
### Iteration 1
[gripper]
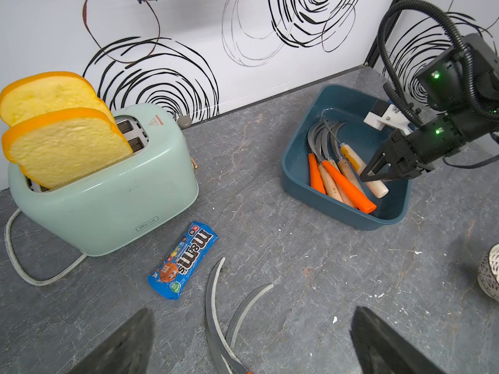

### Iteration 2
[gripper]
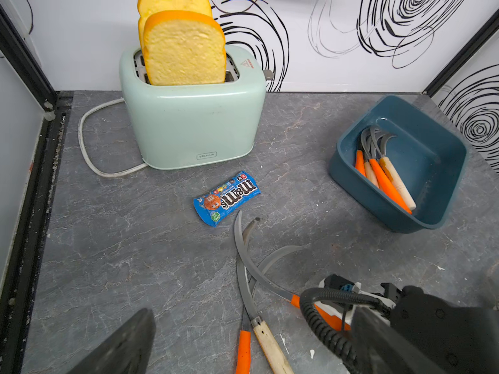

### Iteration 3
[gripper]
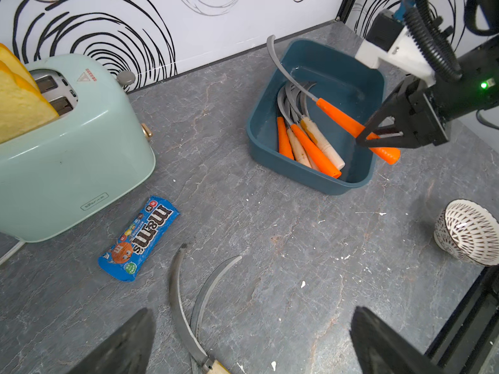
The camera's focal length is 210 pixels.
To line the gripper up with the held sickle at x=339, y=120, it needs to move 13.6 cm to the right.
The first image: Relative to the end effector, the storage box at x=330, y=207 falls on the right.
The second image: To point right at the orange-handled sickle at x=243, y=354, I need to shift 1.2 cm to the left and 22.8 cm down.
